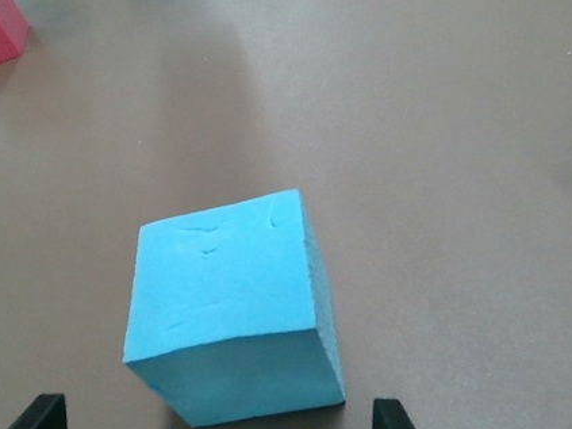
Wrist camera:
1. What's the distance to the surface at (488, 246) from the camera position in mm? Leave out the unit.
225
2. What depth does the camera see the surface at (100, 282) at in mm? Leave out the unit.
262
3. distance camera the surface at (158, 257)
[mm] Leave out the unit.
183
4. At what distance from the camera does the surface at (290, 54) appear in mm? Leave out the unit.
353
